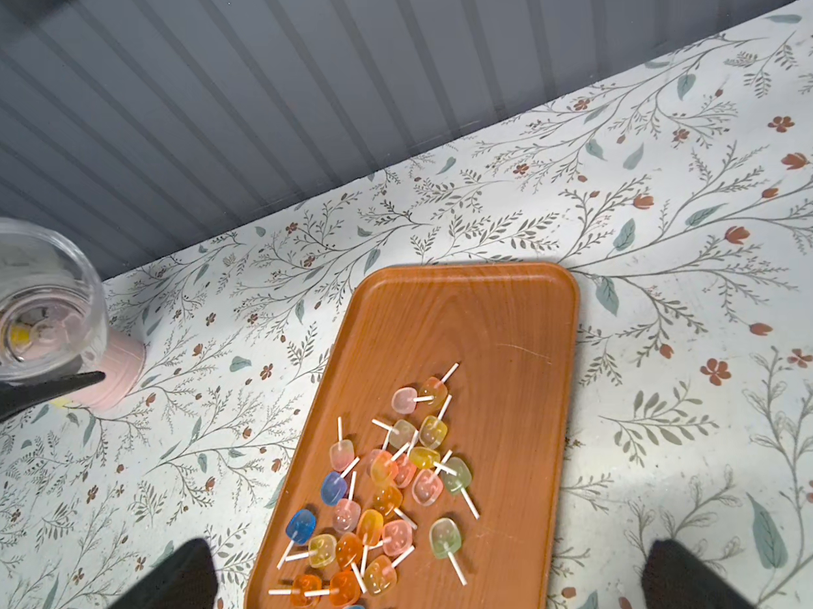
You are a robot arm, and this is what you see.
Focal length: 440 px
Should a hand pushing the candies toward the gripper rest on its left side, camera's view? yes
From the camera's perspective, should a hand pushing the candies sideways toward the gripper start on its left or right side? left
